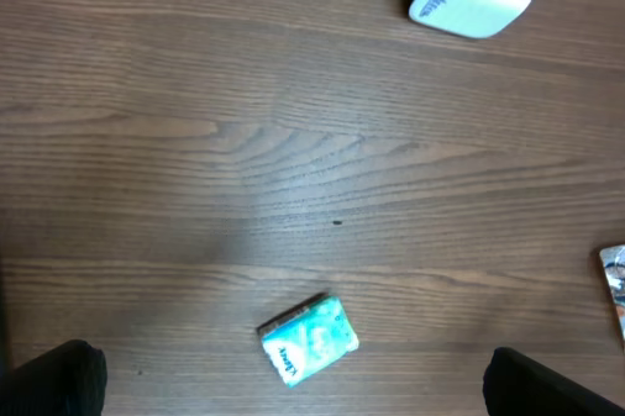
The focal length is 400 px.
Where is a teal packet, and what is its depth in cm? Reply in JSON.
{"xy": [309, 337], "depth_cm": 34.1}
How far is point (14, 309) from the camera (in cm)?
32.6
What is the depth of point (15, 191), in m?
0.32
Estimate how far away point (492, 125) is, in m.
0.39
